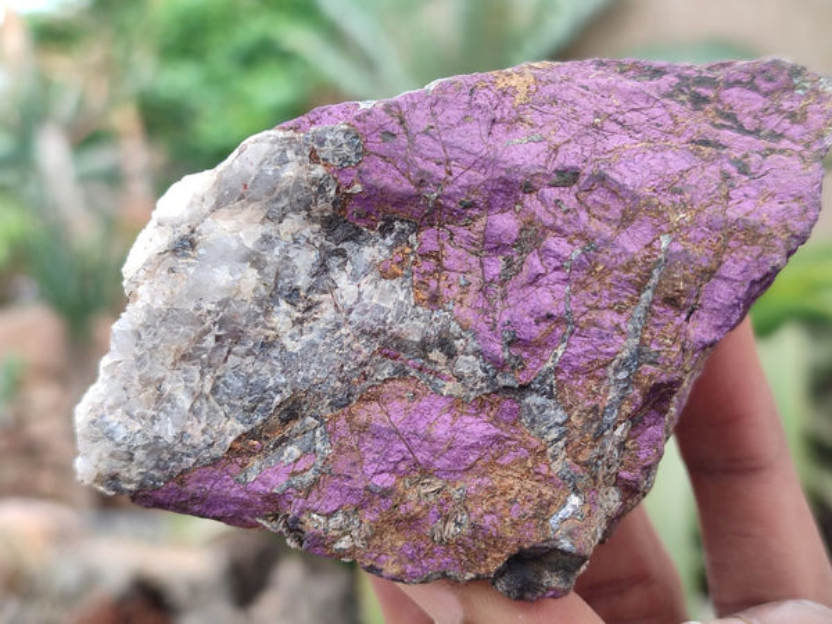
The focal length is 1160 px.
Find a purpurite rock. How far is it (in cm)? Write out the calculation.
Position in the image: (454, 309)
Endpoints: (82, 476), (825, 149)
Size in pixels = √((825 - 82)² + (476 - 149)²) = 812 px
Physical size ≈ 11.3 cm
Depth = focal length · physical size / size in pixels = 1160 · 11.3 / 812 = 16.1 cm
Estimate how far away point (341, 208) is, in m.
0.162
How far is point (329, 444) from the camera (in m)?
0.161
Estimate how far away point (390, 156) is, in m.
0.161
